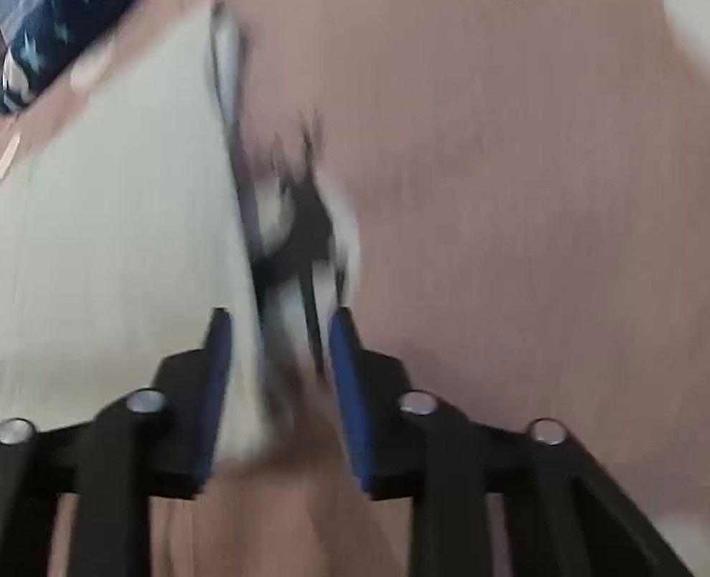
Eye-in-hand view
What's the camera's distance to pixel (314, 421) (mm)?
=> Close to 136 millimetres.
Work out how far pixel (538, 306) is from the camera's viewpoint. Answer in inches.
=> Its depth is about 4.5 inches.
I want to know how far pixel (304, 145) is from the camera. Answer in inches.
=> About 6.7 inches.
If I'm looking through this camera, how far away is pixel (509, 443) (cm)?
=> Around 8.1 centimetres.
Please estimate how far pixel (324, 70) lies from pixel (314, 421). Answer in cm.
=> Best guess: 14.3 centimetres.
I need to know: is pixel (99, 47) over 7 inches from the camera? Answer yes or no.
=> yes
